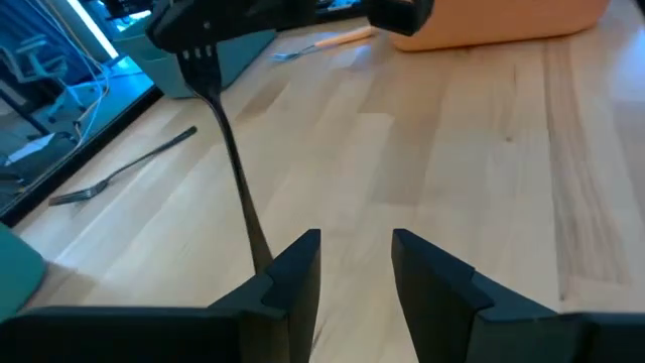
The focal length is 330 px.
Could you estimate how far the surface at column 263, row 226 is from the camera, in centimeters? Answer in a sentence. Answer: The surface at column 263, row 226 sits 30.1 cm from the camera.
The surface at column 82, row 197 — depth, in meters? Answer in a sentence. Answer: From the lens, the surface at column 82, row 197 is about 0.431 m away.
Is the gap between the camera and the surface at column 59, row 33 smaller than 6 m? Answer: Yes
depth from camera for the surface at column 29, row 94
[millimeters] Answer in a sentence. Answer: The surface at column 29, row 94 sits 3744 mm from the camera.
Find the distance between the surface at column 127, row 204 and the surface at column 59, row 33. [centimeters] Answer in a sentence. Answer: In the real scene, the surface at column 127, row 204 and the surface at column 59, row 33 are separated by 482.9 cm, point to point.
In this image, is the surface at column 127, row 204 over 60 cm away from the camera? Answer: No
